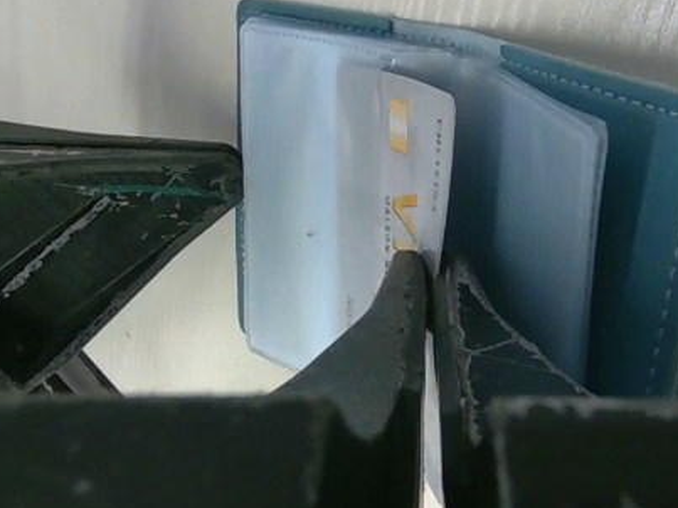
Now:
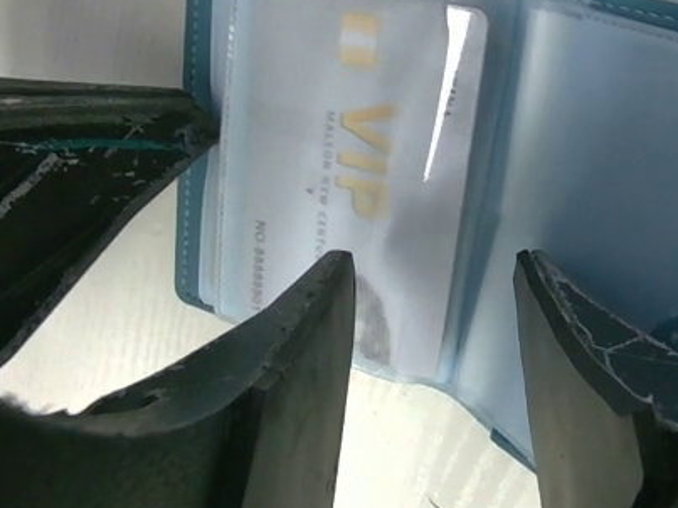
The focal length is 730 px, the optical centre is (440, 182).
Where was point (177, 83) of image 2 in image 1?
[232, 139]
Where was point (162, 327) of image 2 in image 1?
[234, 353]
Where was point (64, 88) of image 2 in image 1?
[126, 147]
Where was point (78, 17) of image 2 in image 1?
[177, 83]
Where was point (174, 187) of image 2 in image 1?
[239, 231]
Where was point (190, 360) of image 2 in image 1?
on the gripper
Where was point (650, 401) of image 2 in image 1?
on the gripper
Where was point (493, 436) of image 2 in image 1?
out of view
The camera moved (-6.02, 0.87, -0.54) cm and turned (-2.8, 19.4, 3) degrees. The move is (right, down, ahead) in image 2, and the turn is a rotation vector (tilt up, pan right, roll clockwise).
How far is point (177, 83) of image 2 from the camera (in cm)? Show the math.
Same point in image 1: (232, 139)
Lens distortion: small
Corrected for the turn = (232, 139) rotated by (2.8, -19.4, -3) degrees = (-82, 112)
Parallax in x = -82 - 177 = -259 px
Pixels from centre = -82 - 440 = -522 px
Depth = (focal length * move right - pixels from centre * move ahead) / parallax = (730 * (-6.02) - (-522) * (-0.54)) / (-259) = (-4394.6 - 281.88) / (-259) = -4676.48 / (-259) = 18.1 cm
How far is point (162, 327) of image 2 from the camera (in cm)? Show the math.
Same point in image 1: (234, 353)
Lens distortion: small
Corrected for the turn = (234, 353) rotated by (2.8, -19.4, -3) degrees = (-59, 361)
Parallax in x = -59 - 162 = -221 px
Pixels from centre = -59 - 440 = -499 px
Depth = (focal length * move right - pixels from centre * move ahead) / parallax = (730 * (-6.02) - (-499) * (-0.54)) / (-221) = (-4394.6 - 269.46) / (-221) = -4664.06 / (-221) = 21.1 cm
